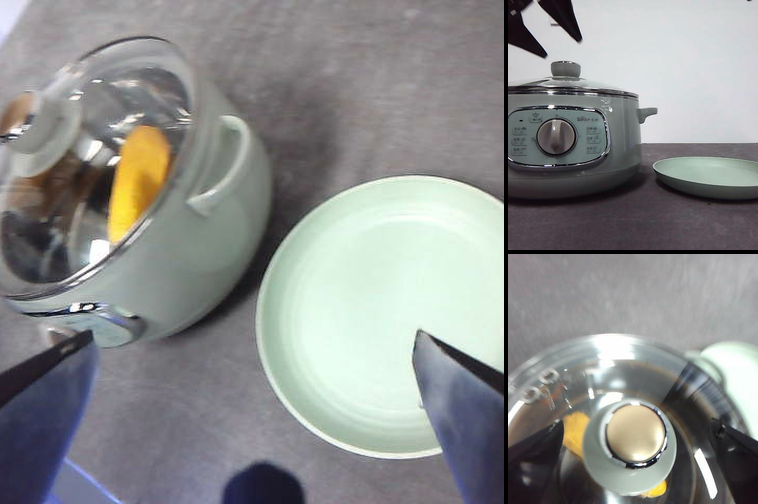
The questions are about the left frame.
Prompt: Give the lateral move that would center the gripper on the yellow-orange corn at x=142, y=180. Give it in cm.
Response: left: 10.1

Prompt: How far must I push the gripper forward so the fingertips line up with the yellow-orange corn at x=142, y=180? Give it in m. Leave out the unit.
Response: 0.301

